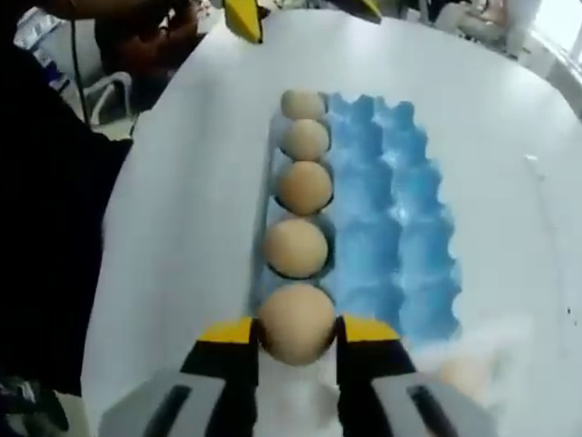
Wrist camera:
> For a 2 cm opening, is the brown egg near 303,185 narrow enough? Return JSON.
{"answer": false}
> Taking depth into account, what's the distance between the blue egg tray near 390,271 and the brown egg near 303,185 in centimeters? No need to be exact. Return JSON.
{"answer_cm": 8}
> What's the z-distance of the brown egg near 303,185 from the camera in centimeters? No need to be exact. Return JSON.
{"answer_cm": 16}
